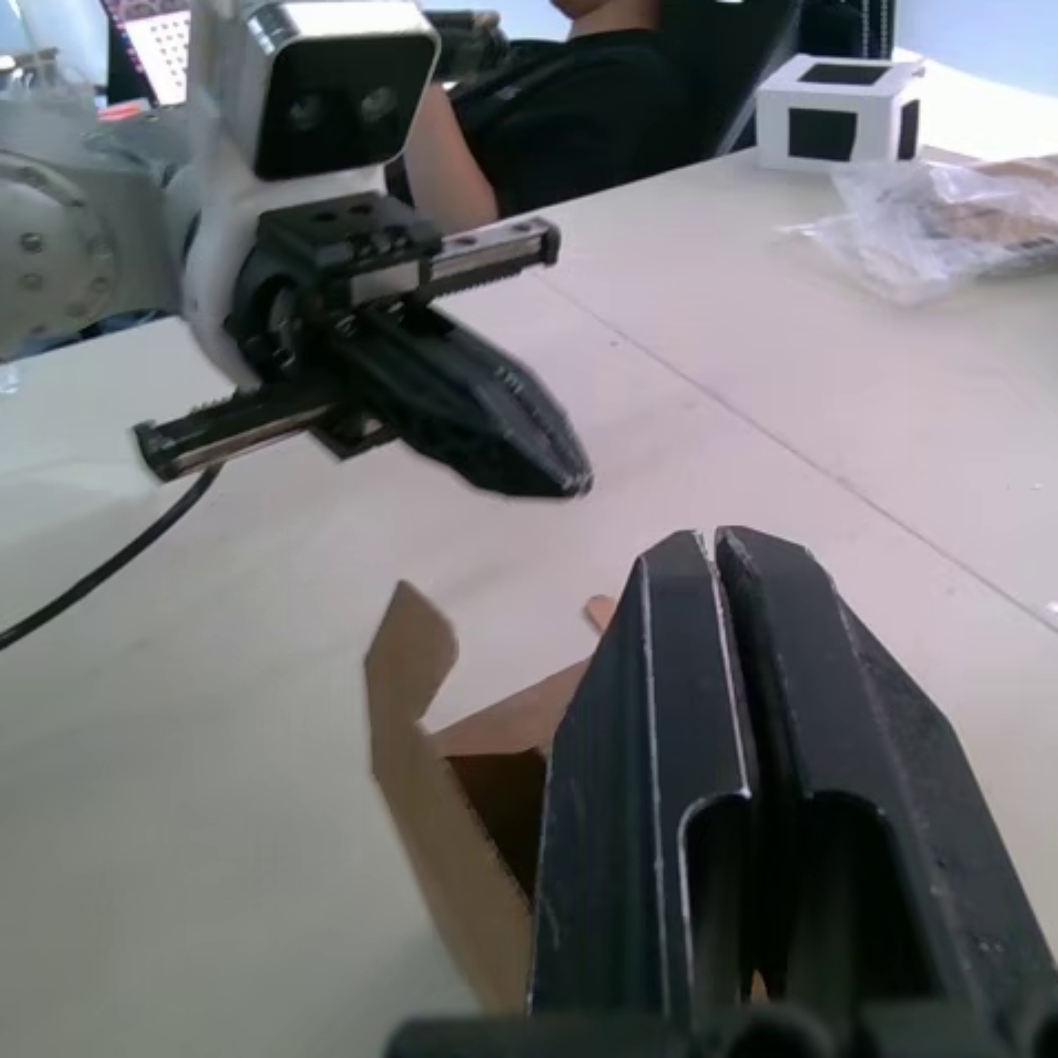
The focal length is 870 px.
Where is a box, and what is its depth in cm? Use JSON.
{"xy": [830, 109], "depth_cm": 61.4}
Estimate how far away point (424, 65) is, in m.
0.207
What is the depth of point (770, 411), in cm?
42.1
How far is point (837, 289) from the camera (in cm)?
51.2
